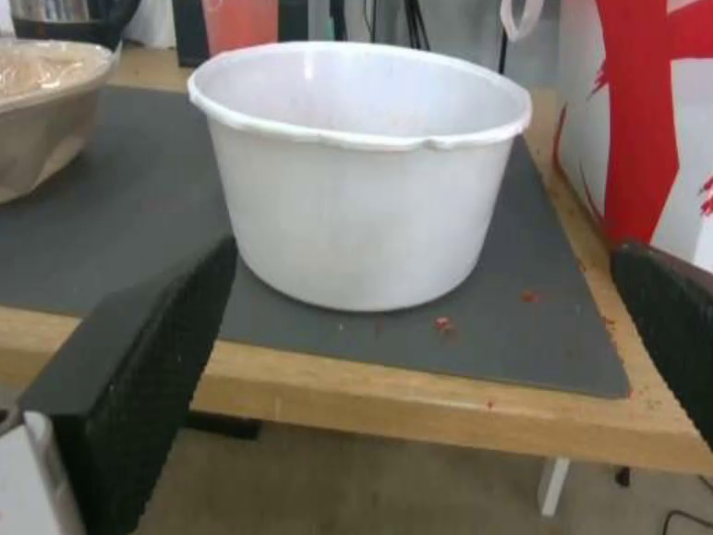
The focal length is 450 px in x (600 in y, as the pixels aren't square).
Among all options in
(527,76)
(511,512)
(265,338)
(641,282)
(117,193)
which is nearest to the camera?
(641,282)

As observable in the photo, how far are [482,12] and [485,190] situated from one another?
2.966m

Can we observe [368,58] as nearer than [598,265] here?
No

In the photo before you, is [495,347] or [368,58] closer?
[495,347]

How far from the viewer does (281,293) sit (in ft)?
0.939

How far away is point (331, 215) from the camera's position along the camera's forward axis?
236 mm

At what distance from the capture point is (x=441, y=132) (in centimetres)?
38.5

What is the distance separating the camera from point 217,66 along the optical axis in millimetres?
329

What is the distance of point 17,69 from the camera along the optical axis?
446 mm

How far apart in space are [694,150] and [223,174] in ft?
0.901

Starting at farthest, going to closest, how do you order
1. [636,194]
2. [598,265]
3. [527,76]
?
[527,76]
[598,265]
[636,194]

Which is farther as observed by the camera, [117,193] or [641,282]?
[117,193]

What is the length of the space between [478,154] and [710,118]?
126 millimetres

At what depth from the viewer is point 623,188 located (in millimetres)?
305

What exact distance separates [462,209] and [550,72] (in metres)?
2.939

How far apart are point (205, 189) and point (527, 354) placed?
0.297m

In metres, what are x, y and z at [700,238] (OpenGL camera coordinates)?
(0.193, 0.012, -0.237)

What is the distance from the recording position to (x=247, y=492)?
3.703ft

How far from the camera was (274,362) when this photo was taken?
0.784ft

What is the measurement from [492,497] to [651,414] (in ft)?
3.324

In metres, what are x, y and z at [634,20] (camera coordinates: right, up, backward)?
(0.181, 0.120, -0.274)

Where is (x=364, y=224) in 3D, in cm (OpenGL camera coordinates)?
(0.4, 1.7, -23.5)

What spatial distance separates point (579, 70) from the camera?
1.159 feet
